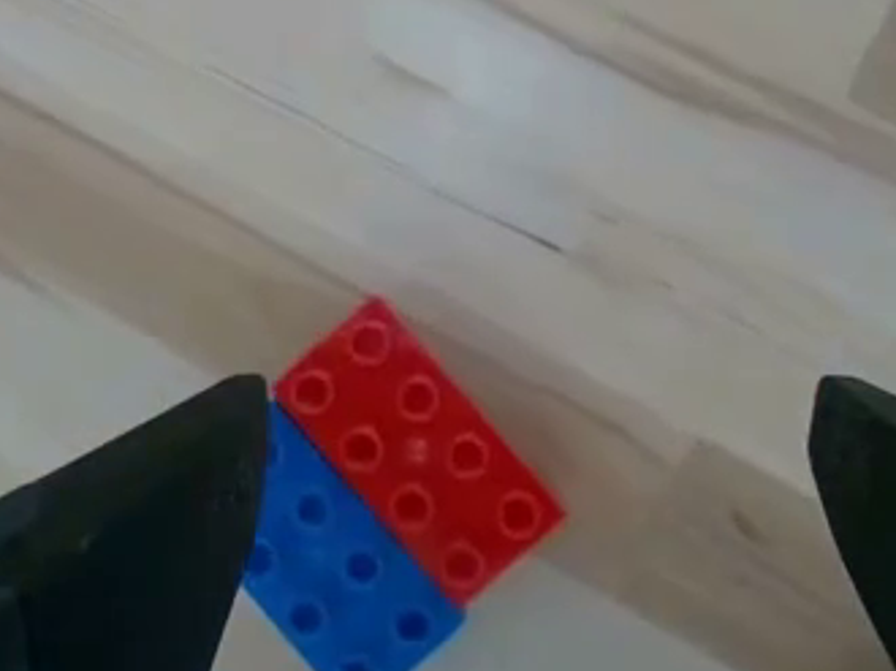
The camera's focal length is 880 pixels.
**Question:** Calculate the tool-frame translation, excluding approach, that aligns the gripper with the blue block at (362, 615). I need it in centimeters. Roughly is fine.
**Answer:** 3 cm to the left, 8 cm down

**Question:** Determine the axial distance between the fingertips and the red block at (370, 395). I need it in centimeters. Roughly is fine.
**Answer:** roughly 7 cm

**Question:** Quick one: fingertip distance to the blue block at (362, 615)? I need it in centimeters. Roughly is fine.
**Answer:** roughly 10 cm

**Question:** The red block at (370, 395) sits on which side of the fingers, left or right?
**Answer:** left

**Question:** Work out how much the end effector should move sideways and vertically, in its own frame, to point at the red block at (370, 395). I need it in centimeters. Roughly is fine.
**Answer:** 3 cm to the left, 4 cm down

